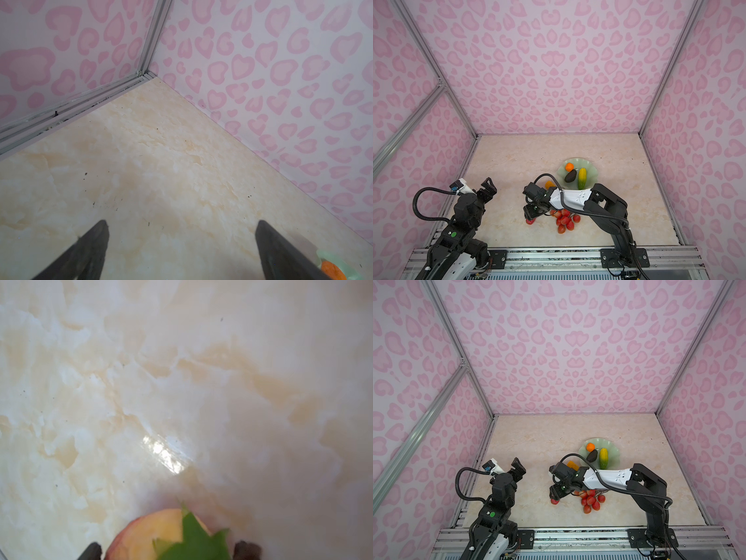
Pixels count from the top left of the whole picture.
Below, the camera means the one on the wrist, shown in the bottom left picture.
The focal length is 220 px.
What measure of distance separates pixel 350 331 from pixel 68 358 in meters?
0.131

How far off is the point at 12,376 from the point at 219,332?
5.44 inches

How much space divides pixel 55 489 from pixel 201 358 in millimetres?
121

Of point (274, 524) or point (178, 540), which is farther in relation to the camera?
point (274, 524)

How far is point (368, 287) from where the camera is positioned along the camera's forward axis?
81 mm

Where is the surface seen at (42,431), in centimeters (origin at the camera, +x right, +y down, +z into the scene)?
(-9.4, 0.7, 13.5)

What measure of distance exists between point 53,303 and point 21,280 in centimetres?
3.1

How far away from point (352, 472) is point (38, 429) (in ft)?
0.544

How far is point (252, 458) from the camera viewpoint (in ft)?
0.319

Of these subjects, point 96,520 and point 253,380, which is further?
point 96,520

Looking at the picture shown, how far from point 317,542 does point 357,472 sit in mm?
30

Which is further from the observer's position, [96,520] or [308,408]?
[96,520]

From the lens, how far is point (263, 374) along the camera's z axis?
9.3cm

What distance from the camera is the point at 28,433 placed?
0.459ft

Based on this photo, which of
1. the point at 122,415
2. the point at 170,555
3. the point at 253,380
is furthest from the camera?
the point at 122,415

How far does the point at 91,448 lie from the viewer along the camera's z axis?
0.408 ft

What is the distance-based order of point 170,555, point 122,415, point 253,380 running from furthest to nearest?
point 122,415, point 253,380, point 170,555

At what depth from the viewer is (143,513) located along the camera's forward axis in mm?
117

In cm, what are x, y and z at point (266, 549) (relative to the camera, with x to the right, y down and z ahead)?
(3.4, 5.3, 9.9)

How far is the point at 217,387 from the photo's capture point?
3.90 inches

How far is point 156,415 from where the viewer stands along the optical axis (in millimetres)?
109

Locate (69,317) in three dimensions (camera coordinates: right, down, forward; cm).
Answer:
(-6.7, -5.4, 12.0)

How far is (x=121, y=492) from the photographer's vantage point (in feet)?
0.395
